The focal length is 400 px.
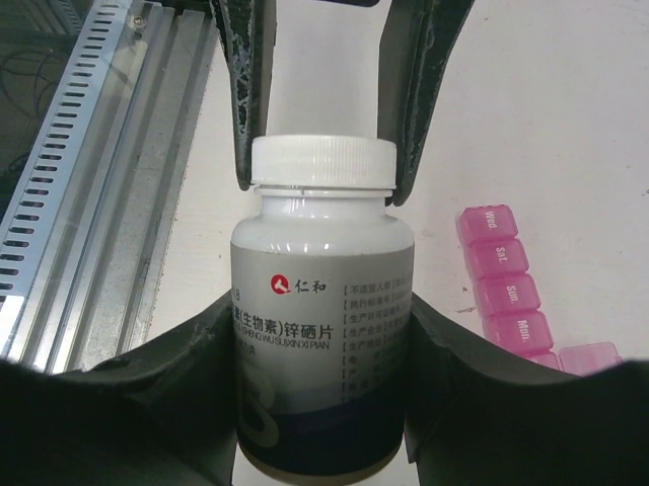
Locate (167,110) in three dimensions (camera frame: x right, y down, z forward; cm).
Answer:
(-14.0, -12.0, 34.7)

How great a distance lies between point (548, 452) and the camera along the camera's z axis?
4.9 cm

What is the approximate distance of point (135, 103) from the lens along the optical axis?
13.69 inches

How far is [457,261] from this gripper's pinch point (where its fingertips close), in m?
0.20

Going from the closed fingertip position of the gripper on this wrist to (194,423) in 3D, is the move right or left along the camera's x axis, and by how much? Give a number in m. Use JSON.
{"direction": "left", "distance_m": 0.026}

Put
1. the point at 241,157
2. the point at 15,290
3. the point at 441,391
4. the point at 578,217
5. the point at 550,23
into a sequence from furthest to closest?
the point at 550,23 → the point at 578,217 → the point at 15,290 → the point at 241,157 → the point at 441,391

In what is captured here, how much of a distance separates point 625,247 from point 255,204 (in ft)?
1.03

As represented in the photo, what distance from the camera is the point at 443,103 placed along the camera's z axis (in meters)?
0.37

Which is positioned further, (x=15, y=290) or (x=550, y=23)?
(x=550, y=23)

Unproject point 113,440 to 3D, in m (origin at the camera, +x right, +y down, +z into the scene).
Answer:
(-0.031, 0.028, 0.057)

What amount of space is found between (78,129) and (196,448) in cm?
34.2

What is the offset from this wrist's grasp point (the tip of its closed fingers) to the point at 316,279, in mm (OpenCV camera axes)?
(-1, -10, -61)

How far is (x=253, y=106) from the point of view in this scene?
0.338 feet

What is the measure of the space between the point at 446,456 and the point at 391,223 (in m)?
0.05

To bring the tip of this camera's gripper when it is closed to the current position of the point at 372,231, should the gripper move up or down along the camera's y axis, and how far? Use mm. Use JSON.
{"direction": "up", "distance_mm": 21}

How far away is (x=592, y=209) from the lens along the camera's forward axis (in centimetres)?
34.3

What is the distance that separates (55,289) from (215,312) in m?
0.24

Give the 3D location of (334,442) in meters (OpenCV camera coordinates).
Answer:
(0.002, 0.048, 0.095)

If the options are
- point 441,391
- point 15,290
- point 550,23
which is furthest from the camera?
point 550,23

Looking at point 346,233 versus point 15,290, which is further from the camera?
point 15,290

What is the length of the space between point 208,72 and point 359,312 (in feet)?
1.13

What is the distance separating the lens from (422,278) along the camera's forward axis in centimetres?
30.7

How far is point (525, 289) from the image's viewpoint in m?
0.29

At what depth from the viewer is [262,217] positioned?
9.9cm

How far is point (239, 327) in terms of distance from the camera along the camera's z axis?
10.2cm

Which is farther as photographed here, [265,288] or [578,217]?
[578,217]

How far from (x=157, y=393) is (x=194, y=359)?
0.02 metres
